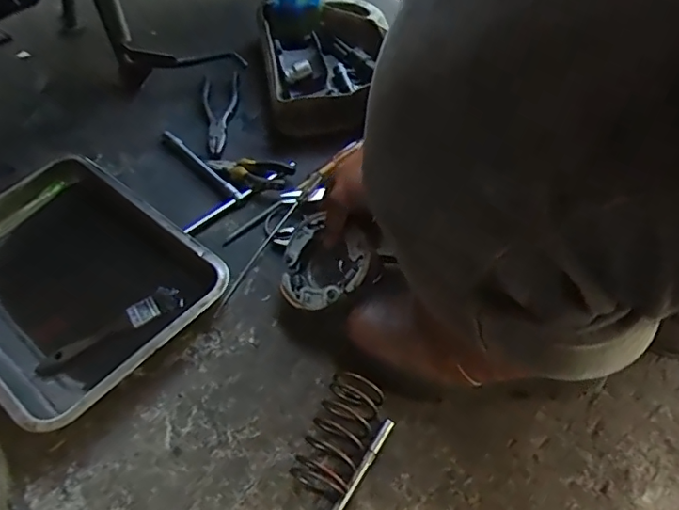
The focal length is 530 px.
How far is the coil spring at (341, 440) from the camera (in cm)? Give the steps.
Opposite edges: (371, 381), (315, 494)
Real span parallel to the image plane ≈ 12.7 cm
Span in the image = √((371 − 315)² + (494 − 381)²) = 126 px
Depth = focal length × real span / span in the image = 530 × 12.7 / 126 = 53.4 cm
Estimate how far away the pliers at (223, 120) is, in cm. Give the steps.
Opposite edges: (237, 71), (210, 158)
Real span parallel to the image plane ≈ 14.5 cm
Span in the image = √((237 − 210)² + (158 − 71)²) = 91 px
Depth = focal length × real span / span in the image = 530 × 14.5 / 91 = 84.5 cm
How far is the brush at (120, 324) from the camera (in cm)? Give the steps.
Opposite edges: (35, 368), (179, 293)
Real span parallel to the image plane ≈ 18.8 cm
Span in the image = √((179 − 35)² + (368 − 293)²) = 162 px
Depth = focal length × real span / span in the image = 530 × 18.8 / 162 = 61.5 cm
